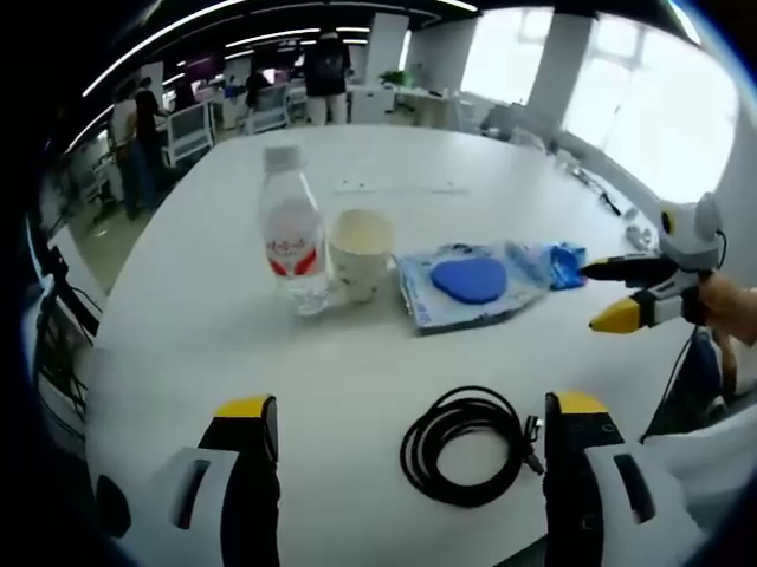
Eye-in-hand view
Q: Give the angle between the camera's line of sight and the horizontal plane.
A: 48 degrees.
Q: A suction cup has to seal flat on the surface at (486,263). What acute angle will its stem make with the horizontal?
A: 84 degrees.
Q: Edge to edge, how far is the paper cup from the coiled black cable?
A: 4.8in.
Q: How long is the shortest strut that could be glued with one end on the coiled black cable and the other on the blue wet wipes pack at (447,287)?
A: 2.6in.
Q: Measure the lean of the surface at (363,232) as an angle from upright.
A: 65 degrees.
